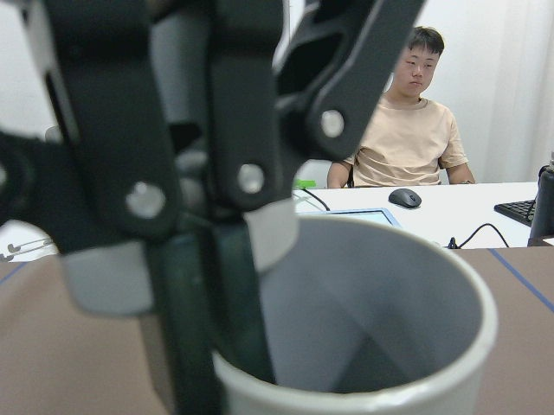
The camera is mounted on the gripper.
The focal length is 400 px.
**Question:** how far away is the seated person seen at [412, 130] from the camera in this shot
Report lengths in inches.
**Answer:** It's roughly 66.7 in from the lens.

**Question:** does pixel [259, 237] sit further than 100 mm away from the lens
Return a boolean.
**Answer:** False

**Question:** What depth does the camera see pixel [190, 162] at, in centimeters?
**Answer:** That's 7.3 cm.

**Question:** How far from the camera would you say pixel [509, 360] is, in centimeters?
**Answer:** I'd estimate 42.6 cm.

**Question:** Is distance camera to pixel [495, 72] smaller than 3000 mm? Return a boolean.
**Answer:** True

